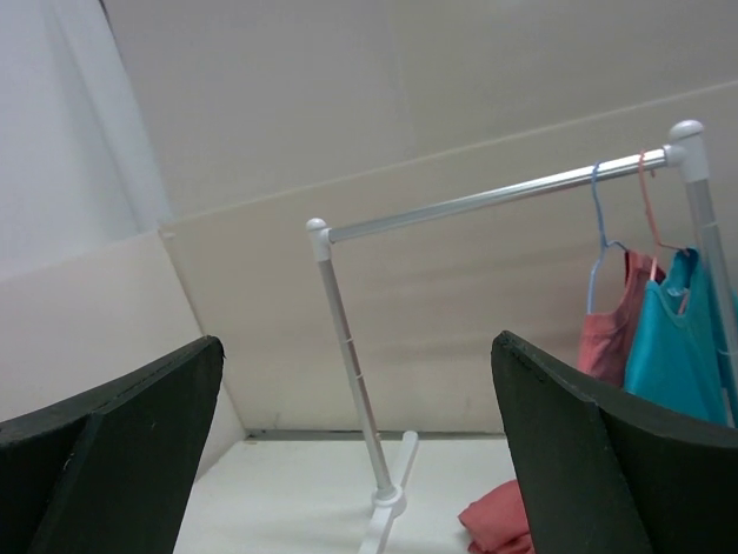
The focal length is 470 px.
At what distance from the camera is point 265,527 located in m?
0.83

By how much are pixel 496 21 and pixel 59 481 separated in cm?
85.8

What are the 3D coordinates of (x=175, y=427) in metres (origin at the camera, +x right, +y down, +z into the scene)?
(-0.047, 0.037, 0.113)

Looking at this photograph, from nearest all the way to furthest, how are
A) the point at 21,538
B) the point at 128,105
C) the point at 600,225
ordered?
the point at 21,538 < the point at 600,225 < the point at 128,105

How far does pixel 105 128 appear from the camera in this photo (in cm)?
106.6

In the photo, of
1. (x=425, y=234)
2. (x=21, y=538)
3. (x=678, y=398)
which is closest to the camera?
(x=21, y=538)

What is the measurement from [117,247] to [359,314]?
1.796 ft

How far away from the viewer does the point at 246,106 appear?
38.10 inches

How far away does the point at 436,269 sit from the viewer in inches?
35.53

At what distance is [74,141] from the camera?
3.285 ft

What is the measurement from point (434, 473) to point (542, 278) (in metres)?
0.41

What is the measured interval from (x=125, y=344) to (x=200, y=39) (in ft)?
2.17

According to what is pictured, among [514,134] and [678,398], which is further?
[514,134]

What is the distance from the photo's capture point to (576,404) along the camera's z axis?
0.09 meters

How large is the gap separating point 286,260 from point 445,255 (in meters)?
0.35

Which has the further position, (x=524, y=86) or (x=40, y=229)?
(x=40, y=229)

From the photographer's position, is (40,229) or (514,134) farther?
(40,229)

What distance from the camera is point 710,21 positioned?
656 mm

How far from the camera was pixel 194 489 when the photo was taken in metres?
1.01

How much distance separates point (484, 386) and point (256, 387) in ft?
1.87

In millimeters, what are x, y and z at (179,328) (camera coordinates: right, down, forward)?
(-456, 125, 1118)

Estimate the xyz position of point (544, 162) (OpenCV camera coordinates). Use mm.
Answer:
(296, -193, 783)

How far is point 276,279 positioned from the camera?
104.3cm
